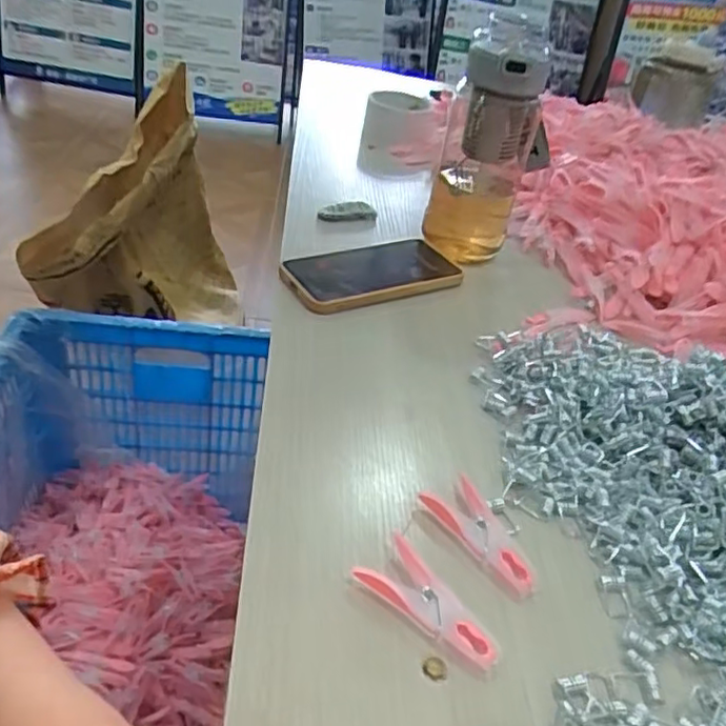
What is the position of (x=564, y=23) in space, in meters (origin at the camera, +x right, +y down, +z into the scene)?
(0.734, -1.236, 2.412)

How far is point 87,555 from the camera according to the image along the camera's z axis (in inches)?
37.61

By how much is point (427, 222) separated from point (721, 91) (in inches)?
86.65

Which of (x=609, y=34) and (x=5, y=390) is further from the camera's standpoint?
(x=609, y=34)

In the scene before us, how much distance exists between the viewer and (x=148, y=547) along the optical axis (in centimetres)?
97.5

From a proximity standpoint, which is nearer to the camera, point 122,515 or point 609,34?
point 122,515

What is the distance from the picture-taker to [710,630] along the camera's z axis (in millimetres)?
340

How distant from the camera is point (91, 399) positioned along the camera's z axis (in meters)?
1.110

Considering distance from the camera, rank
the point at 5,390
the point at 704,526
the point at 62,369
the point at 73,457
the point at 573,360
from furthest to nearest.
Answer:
the point at 73,457, the point at 62,369, the point at 5,390, the point at 573,360, the point at 704,526

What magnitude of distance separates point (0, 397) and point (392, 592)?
0.769 metres

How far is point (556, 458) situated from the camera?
1.413 feet

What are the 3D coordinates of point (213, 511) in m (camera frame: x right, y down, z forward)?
(-0.268, 0.266, 1.185)

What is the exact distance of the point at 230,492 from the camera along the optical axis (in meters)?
1.248

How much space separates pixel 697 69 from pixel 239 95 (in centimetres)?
205.0

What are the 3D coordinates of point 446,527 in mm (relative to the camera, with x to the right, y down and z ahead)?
(48, 94, 376)

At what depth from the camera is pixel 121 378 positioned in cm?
109.5

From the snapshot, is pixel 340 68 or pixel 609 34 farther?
pixel 609 34

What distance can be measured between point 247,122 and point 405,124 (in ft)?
6.657

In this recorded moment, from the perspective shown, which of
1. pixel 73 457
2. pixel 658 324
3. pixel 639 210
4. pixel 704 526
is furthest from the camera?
pixel 73 457

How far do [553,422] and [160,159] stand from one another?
91.0 centimetres

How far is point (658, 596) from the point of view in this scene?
35.6cm

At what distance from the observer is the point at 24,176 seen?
241.3 cm

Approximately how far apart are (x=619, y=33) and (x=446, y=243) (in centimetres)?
204.1
